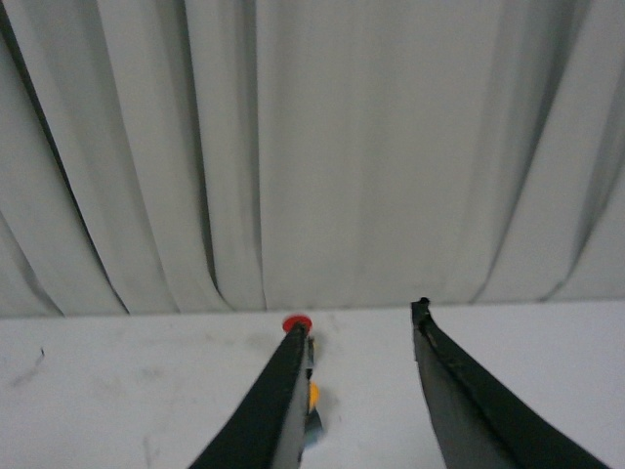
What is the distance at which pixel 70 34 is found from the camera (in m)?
0.399

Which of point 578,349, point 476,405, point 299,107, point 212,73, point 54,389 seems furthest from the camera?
point 578,349

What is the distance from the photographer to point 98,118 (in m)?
0.443

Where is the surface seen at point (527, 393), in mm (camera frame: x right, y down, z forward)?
(37, 27, 66)

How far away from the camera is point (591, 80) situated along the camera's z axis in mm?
423

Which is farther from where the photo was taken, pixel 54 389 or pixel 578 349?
pixel 578 349

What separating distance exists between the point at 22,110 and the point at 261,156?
276mm

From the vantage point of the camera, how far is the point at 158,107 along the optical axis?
0.425 metres

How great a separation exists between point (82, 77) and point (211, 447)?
47.7 cm

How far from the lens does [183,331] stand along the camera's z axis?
594 millimetres

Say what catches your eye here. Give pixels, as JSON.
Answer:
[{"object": "yellow button", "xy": [313, 397]}, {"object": "red cap", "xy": [297, 323]}]

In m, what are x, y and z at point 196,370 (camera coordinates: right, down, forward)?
(-0.158, 0.178, 0.525)

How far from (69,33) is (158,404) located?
430 millimetres

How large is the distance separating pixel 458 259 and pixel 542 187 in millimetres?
144

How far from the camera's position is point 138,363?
0.540 m

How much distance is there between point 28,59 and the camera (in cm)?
40.1

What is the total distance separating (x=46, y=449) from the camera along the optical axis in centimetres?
43.3

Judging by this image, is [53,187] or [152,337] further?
[152,337]
